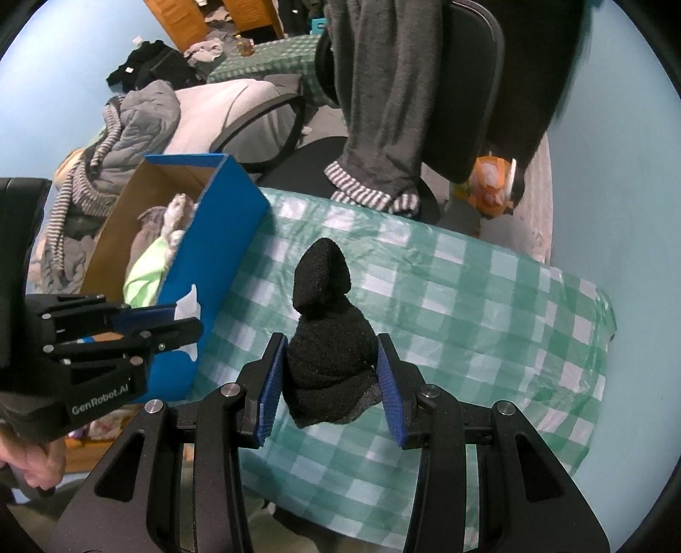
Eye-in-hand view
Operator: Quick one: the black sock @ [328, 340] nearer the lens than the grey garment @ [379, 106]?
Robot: yep
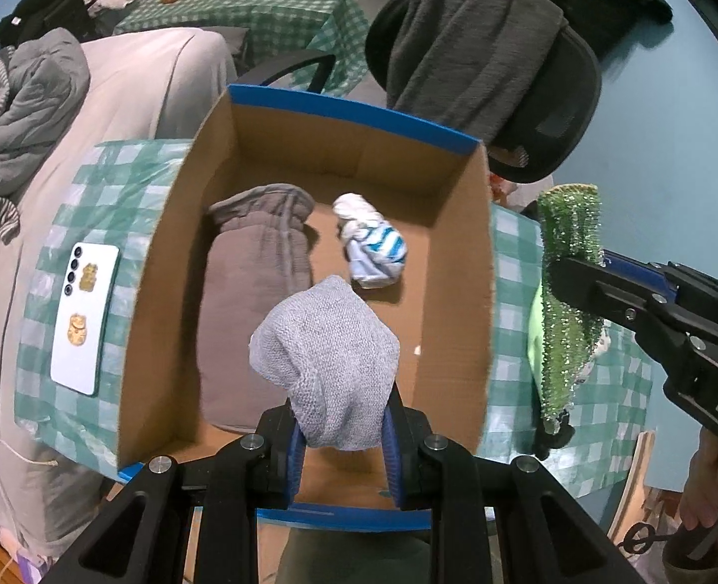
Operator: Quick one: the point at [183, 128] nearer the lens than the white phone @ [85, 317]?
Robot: nope
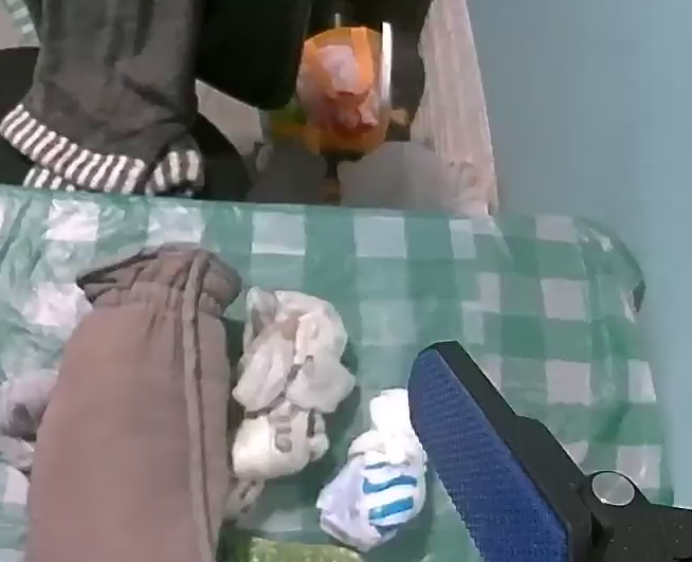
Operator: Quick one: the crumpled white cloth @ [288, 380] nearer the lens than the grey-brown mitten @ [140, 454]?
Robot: nope
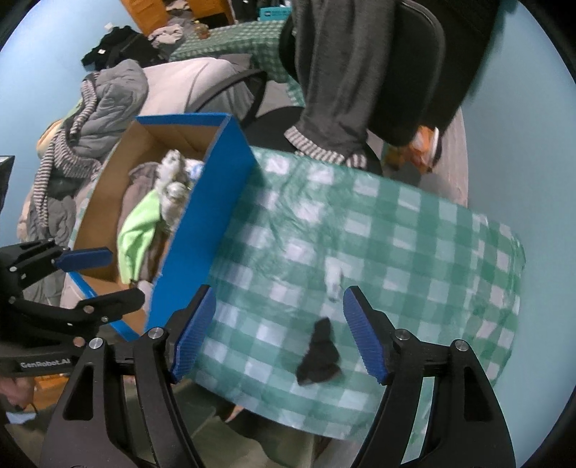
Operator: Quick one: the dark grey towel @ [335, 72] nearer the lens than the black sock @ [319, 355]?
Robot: nope
